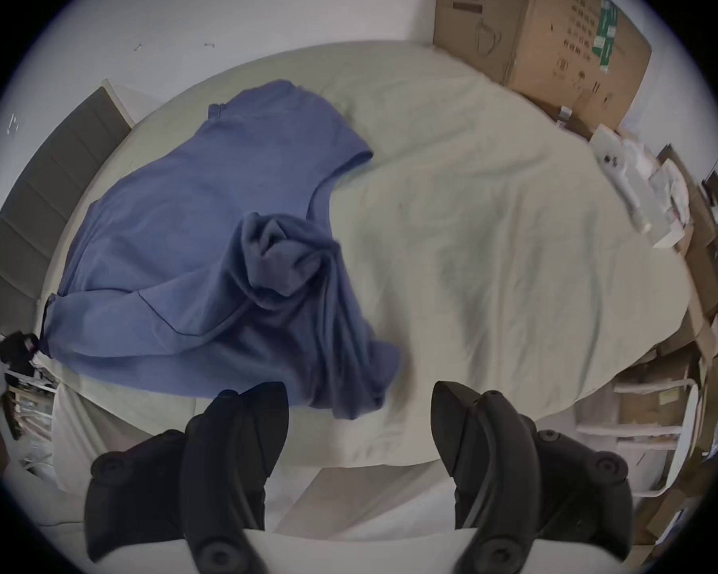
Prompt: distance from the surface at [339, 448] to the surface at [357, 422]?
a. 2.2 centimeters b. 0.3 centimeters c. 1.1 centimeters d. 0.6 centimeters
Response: a

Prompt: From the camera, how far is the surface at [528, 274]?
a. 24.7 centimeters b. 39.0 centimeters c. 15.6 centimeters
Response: c

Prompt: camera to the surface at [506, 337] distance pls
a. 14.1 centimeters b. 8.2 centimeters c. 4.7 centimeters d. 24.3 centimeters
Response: a

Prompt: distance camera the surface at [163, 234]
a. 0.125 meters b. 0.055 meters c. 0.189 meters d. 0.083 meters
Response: c

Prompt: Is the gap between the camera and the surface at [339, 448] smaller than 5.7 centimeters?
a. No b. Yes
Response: a

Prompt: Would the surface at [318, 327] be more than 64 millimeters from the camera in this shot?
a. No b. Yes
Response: b

